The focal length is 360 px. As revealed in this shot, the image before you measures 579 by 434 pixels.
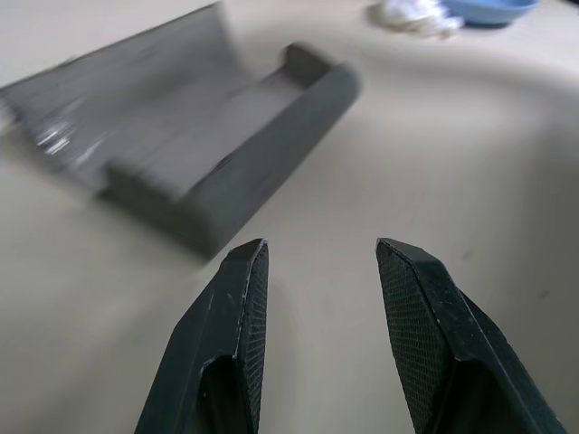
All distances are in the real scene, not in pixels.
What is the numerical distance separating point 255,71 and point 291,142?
0.324 feet

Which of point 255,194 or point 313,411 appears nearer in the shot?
point 313,411

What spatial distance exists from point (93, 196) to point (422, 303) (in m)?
0.145

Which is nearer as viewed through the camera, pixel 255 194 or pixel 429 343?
pixel 429 343

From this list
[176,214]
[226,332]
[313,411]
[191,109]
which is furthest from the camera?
[191,109]

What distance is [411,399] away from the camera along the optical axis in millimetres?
75

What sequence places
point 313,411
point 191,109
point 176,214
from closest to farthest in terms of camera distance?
point 313,411 → point 176,214 → point 191,109

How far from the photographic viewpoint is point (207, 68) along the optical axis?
0.238 metres

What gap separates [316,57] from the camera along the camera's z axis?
0.216m

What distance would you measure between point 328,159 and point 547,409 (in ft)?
0.527

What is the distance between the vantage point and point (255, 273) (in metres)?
0.082

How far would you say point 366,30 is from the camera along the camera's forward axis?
13.18 inches

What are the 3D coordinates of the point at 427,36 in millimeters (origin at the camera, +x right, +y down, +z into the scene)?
(134, -177, 344)

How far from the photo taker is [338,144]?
0.211m

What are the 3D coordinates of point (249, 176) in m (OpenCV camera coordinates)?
(-0.017, -0.018, 0.154)

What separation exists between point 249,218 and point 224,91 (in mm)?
106

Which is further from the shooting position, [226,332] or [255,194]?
[255,194]

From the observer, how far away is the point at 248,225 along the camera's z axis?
16.1 centimetres

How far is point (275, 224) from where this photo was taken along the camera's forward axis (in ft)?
0.538

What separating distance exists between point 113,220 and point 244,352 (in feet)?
0.367

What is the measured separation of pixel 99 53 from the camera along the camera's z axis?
17.8 centimetres

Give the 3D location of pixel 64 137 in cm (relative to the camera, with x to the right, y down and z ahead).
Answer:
(-11.2, -4.0, 17.5)

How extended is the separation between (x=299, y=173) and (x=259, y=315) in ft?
0.395
